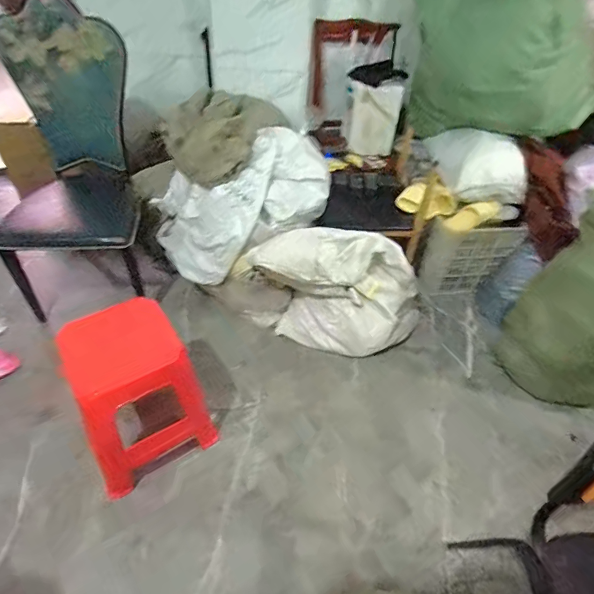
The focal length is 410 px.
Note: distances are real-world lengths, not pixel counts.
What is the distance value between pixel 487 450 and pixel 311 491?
0.644 metres

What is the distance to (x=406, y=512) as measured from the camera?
125.8cm

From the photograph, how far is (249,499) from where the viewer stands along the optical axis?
4.071 ft

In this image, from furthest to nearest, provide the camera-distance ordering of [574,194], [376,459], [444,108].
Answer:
1. [444,108]
2. [574,194]
3. [376,459]

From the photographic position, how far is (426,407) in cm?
155.1

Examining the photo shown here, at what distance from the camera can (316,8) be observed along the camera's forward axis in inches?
73.56

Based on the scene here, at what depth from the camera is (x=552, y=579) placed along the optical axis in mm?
852

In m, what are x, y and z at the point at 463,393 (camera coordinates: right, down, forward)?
(0.625, 0.363, 1.552)

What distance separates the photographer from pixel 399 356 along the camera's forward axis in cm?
164.8

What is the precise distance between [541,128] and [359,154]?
76.0 cm

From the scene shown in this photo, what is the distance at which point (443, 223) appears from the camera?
5.706 ft

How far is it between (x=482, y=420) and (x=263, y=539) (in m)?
0.869

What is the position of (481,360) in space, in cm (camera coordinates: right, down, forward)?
(72.3, 24.7, 161.7)

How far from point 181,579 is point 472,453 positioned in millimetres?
1003

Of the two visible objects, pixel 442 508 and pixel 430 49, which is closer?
pixel 442 508

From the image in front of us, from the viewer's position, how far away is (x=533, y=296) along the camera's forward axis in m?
1.550

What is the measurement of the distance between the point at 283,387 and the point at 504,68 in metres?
1.484

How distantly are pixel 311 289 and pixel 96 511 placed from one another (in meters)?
0.973

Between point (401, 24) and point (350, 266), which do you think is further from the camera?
point (401, 24)

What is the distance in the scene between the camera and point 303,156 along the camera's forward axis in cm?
147.5

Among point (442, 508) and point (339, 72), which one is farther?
point (339, 72)

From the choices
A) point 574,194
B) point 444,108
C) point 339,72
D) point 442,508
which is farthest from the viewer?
point 339,72

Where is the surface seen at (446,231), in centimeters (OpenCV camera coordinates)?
(63.5, -27.8, 175.7)
